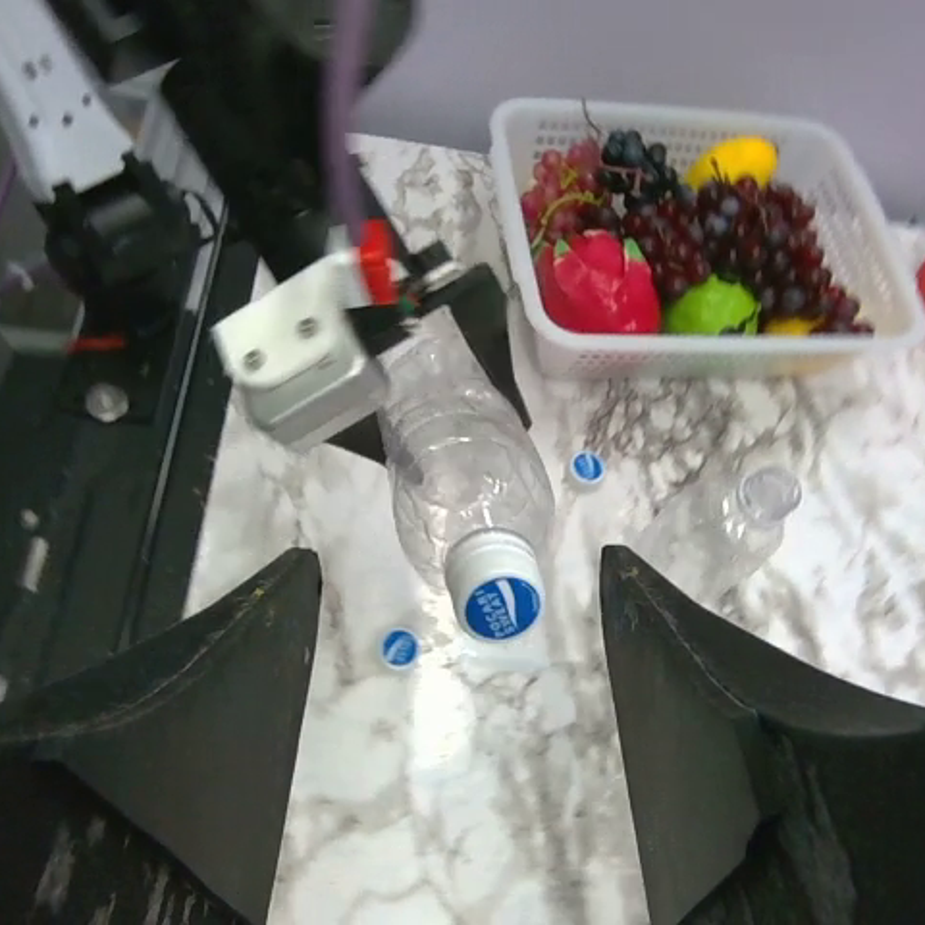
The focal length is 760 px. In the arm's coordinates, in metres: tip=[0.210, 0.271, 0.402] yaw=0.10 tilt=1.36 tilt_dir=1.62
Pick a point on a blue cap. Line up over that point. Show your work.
Blue cap: at (399, 646)
Where the gripper would land: (351, 773)
Gap right in the image ~ 0.026 m
Gap up in the image ~ 0.079 m
Image right, in the arm's axes = (cos(yaw), sin(yaw)) = (cos(0.10), sin(0.10)) = (0.995, 0.100)
Image up, in the arm's axes = (-sin(yaw), cos(yaw)) = (-0.100, 0.995)
Move = gap right * image right + gap up * image up = 0.026 * (0.995, 0.100) + 0.079 * (-0.100, 0.995) = (0.018, 0.081) m
Goal = tip + move = (0.210, 0.271) + (0.018, 0.081) = (0.228, 0.352) m
Distance to move = sqrt(0.018**2 + 0.081**2) = 0.083 m
Lined up before moving (within 0.02 m)? 0.083 >= 0.02, so no
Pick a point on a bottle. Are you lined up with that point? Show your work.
Bottle: at (717, 530)
Where the gripper would land: (351, 773)
Gap right in the image ~ 0.187 m
Gap up in the image ~ 0.113 m
Image right, in the arm's axes = (cos(yaw), sin(yaw)) = (cos(0.10), sin(0.10)) = (0.995, 0.100)
Image up, in the arm's axes = (-sin(yaw), cos(yaw)) = (-0.100, 0.995)
Move = gap right * image right + gap up * image up = 0.187 * (0.995, 0.100) + 0.113 * (-0.100, 0.995) = (0.175, 0.131) m
Goal = tip + move = (0.210, 0.271) + (0.175, 0.131) = (0.385, 0.402) m
Distance to move = sqrt(0.175**2 + 0.131**2) = 0.219 m
Lined up (within 0.02 m)? 0.219 >= 0.02, so no
